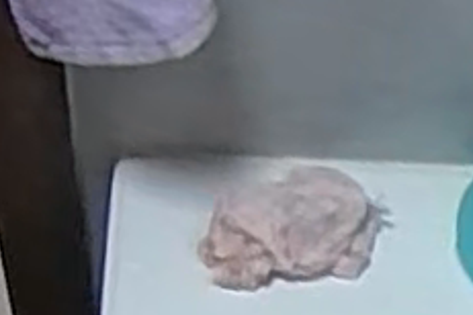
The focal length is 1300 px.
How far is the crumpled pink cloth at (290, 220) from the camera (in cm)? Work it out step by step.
Edge pixels: (198, 244), (382, 222)
Actual size ≈ 11.2 cm
Size in the image = sqrt((382 - 198)^2 + (244 - 222)^2) = 185 px
Distance = focal length * actual size / size in the image = 1300 * 11.2 / 185 = 78.7 cm
